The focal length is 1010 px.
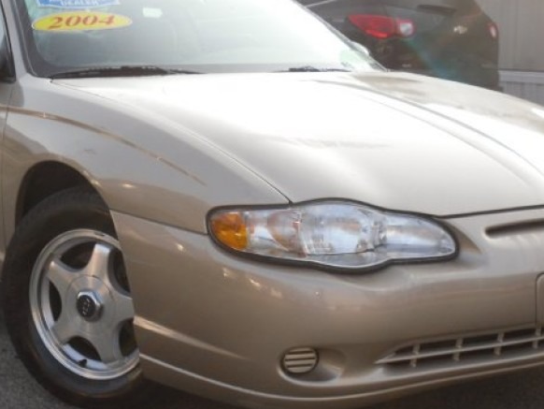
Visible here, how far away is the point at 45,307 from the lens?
10.9 ft

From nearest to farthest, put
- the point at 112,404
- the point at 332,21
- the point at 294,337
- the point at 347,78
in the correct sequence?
1. the point at 294,337
2. the point at 112,404
3. the point at 347,78
4. the point at 332,21

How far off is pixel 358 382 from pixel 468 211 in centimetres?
55

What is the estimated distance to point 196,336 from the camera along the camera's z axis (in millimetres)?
2713

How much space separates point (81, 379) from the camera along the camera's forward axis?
319 cm

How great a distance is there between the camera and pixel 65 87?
11.0 ft

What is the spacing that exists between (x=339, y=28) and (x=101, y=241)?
5478mm

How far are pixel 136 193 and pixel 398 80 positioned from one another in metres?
1.50

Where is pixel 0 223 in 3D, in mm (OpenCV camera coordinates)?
(-959, 66, 3555)

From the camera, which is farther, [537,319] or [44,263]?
[44,263]

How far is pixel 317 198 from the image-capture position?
103 inches

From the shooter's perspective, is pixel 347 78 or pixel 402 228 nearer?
pixel 402 228

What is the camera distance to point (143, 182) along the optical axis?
113 inches

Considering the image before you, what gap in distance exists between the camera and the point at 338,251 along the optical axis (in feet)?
8.53

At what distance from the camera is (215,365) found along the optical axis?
2.69 metres

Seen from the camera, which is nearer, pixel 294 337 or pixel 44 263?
pixel 294 337

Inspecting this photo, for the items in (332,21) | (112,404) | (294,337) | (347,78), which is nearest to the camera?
(294,337)

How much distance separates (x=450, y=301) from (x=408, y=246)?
18cm

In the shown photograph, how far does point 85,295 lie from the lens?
315 centimetres

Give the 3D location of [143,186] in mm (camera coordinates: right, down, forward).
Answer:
(-363, -50, 2858)

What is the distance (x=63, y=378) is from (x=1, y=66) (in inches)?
45.5

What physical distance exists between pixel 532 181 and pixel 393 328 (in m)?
0.68

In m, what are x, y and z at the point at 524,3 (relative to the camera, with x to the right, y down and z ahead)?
(2.90, -2.30, 11.84)
